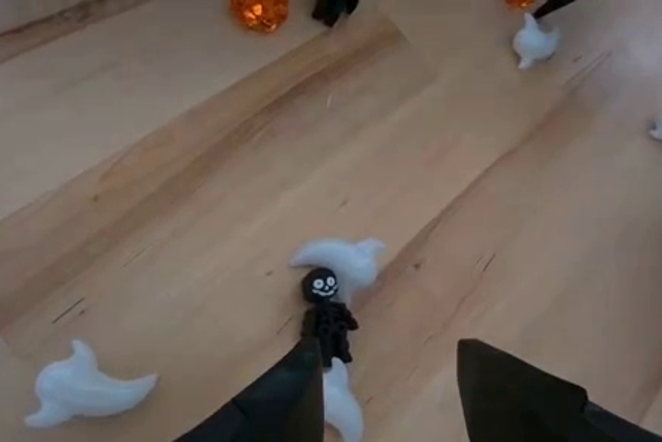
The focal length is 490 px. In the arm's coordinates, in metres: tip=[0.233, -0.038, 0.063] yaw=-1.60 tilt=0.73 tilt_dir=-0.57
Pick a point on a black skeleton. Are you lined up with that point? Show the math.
Black skeleton: pixel (327, 313)
Spot straight below the gripper: (299, 376)
Error right in the image ≈ 0.006 m
Error up in the image ≈ 0.021 m
Image right, in the arm's axes = (cos(yaw), sin(yaw)) = (cos(-1.60), sin(-1.60)) = (-0.029, -1.000)
Image up, in the arm's axes = (-sin(yaw), cos(yaw)) = (1.000, -0.029)
Move = error right × image right + error up × image up = 0.006 × (-0.029, -1.000) + 0.021 × (1.000, -0.029) = (0.021, -0.007) m
New position = tip + move = (0.233, -0.038) + (0.021, -0.007) = (0.254, -0.045) m
Length of the move = √(0.021² + (-0.007)²) = 0.022 m
Lined up (within 0.02 m)? 0.022 ≥ 0.02, so no
